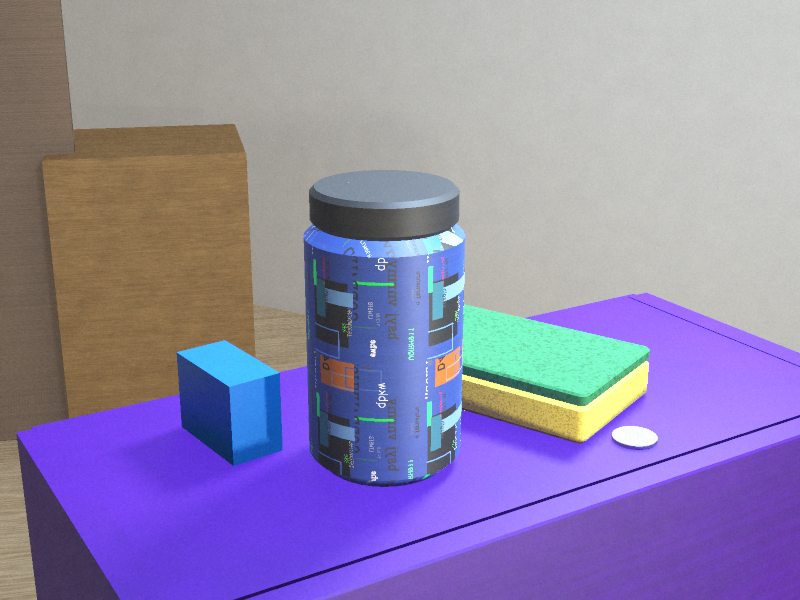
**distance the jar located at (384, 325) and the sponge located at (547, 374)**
109 millimeters.

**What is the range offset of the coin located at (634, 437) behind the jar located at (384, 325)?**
68 millimeters.

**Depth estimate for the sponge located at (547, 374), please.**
495 millimeters.

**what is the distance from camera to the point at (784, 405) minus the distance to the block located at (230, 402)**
69 millimeters.

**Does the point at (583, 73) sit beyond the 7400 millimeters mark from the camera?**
Nope.

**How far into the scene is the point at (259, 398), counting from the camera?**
462 millimeters.

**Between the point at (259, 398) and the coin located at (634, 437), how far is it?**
166 millimeters.

